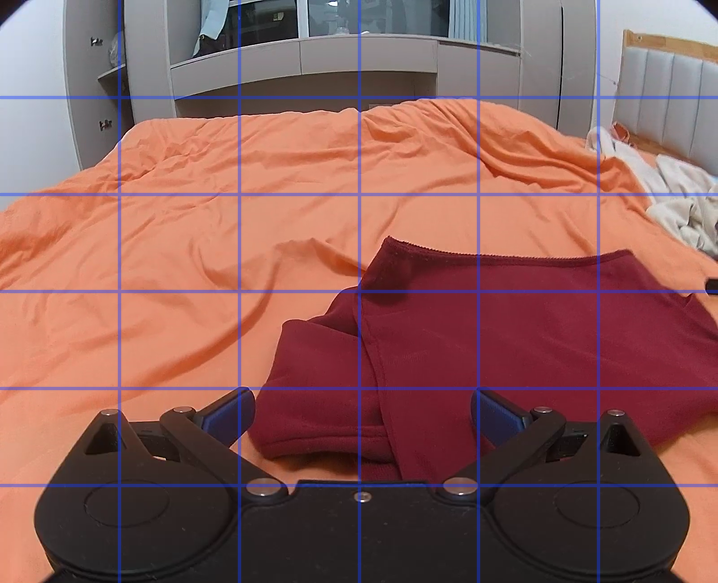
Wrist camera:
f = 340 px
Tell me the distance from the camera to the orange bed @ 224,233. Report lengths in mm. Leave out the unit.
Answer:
450
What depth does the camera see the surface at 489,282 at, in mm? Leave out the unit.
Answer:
314
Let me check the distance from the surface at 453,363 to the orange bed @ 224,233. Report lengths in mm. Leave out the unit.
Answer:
374
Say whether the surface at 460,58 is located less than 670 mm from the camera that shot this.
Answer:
no
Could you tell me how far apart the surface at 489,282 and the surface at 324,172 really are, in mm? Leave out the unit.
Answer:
463
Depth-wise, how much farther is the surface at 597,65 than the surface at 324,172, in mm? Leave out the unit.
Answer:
557
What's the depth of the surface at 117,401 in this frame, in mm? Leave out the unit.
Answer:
201
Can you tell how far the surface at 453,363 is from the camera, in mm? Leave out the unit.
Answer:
231
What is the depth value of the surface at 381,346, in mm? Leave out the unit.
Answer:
250
